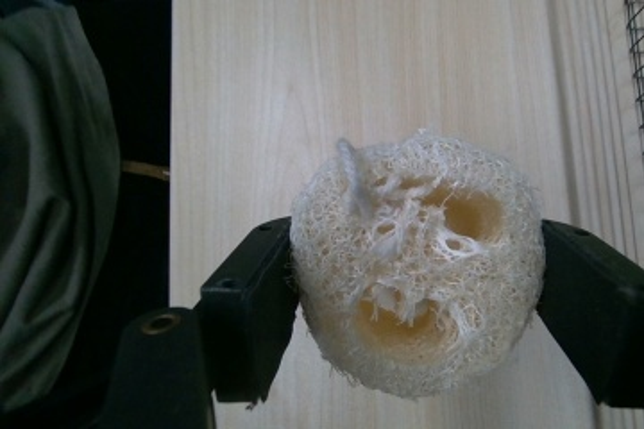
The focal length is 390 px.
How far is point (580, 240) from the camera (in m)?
0.080
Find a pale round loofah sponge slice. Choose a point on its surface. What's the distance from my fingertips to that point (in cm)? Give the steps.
Where the fingertips would meet: at (409, 244), depth: about 11.2 cm
Pale round loofah sponge slice: at (417, 236), depth: about 7.3 cm
Forward = object depth - fingertip depth = 7.3 - 11.2 = -3.9 cm
Right of the fingertips: about -0.2 cm
Down from the fingertips: about -0.4 cm
Straight-line distance = sqrt(forward^2 + right^2 + down^2) = sqrt((-3.9)^2 + (-0.2)^2 + (-0.4)^2) = 3.9 cm
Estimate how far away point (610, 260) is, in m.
0.073
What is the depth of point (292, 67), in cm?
21.2
